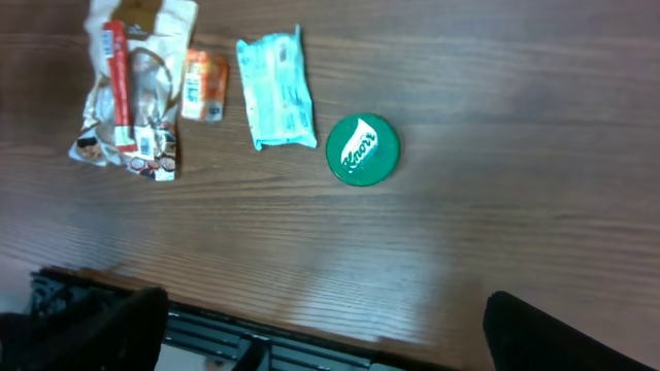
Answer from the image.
If this photo were flipped top-to-bottom, on which side would the orange packet seen at [207, 66] appear, left or right?
[A] right [B] left
B
Which way should the orange packet seen at [207, 66] slide to reach the nearer side edge of the photo, left or right?
[A] left [B] right
A
